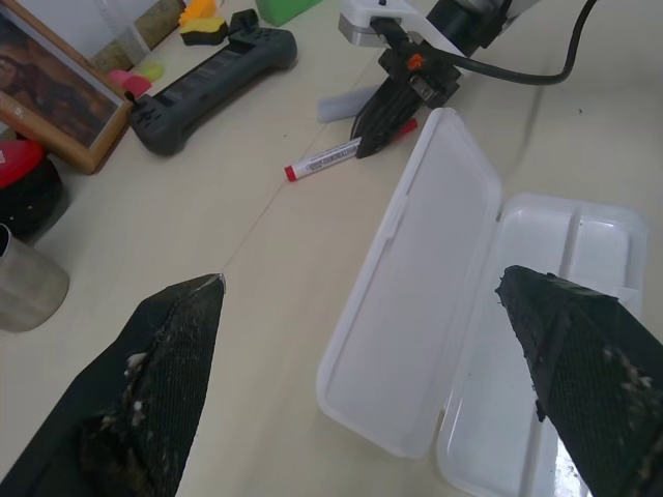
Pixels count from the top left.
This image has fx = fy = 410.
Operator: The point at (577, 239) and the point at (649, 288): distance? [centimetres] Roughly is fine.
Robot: 5 centimetres.
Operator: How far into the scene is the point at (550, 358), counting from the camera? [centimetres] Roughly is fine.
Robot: 8 centimetres.
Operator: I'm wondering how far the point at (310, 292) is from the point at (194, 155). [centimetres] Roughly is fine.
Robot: 23 centimetres.
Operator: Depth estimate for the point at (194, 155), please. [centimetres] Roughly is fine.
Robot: 44 centimetres.
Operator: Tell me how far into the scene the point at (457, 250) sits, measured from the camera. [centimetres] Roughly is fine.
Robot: 26 centimetres.
